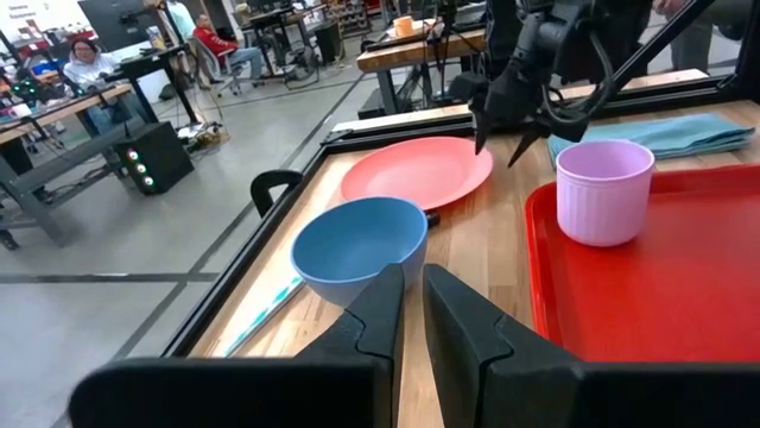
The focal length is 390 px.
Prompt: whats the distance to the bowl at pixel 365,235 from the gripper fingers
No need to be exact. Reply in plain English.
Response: approx 37 cm

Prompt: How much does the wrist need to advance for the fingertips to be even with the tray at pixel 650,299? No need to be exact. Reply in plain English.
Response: 20 cm more.

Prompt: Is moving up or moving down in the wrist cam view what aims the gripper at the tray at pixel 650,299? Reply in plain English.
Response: Needs to go down.

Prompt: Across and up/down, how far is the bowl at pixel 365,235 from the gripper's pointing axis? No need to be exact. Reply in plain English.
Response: Move 3 cm left and 13 cm down.

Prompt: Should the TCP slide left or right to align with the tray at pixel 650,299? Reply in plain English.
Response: That's right.

